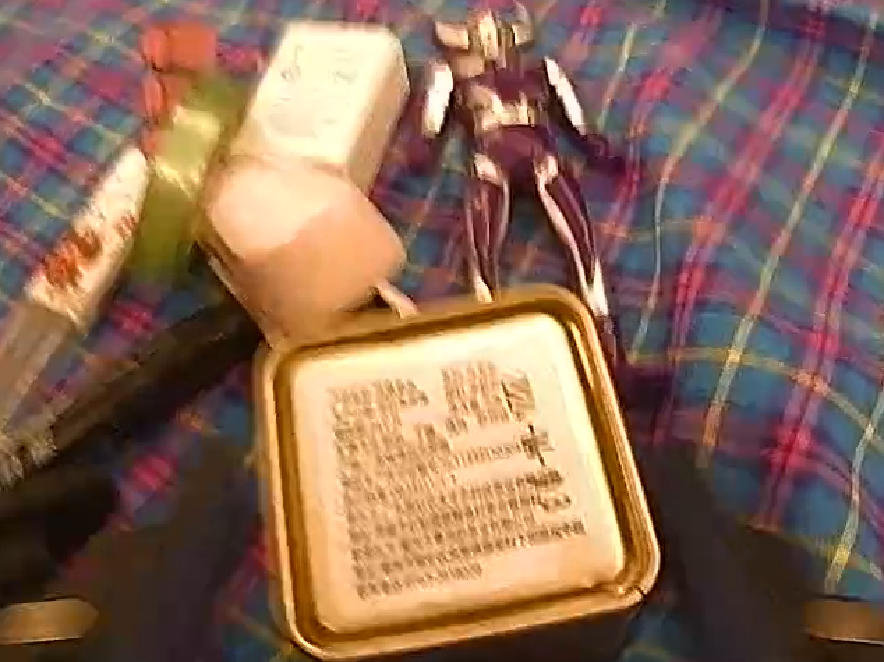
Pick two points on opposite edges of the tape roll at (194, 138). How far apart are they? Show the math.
Actual size ≈ 4.5 cm
Edges: (142, 280), (218, 76)
Size in pixels = √((218 - 142)² + (280 - 76)²) = 218 px
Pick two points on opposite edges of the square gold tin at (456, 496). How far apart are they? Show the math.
Actual size ≈ 4.5 cm
Edges: (271, 533), (634, 462)
Size in pixels = √((634 - 271)² + (533 - 462)²) = 370 px
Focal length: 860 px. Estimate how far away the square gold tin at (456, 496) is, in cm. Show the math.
Depth = focal length · actual size / size in pixels = 860 · 4.5 / 370 = 10.5 cm
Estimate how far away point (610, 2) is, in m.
0.231
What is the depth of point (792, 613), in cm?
7.6
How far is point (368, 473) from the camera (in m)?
0.104
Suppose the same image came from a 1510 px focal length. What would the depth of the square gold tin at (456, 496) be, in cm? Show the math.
Depth = focal length · actual size / size in pixels = 1510 · 4.5 / 370 = 18.4 cm
